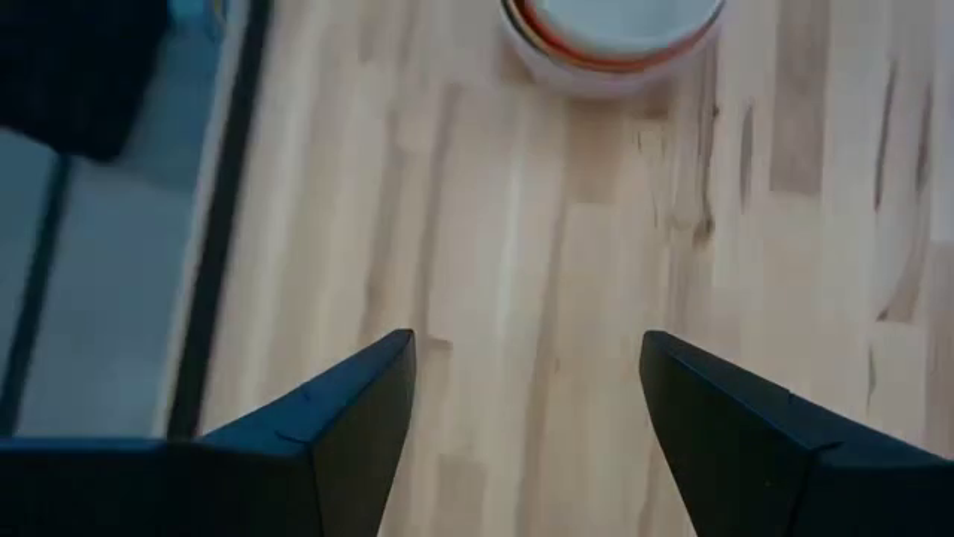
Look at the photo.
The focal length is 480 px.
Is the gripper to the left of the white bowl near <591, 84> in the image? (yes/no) Yes.
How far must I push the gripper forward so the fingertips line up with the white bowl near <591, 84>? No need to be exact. 332 millimeters.
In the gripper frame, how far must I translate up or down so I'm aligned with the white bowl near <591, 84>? 67 millimeters up.
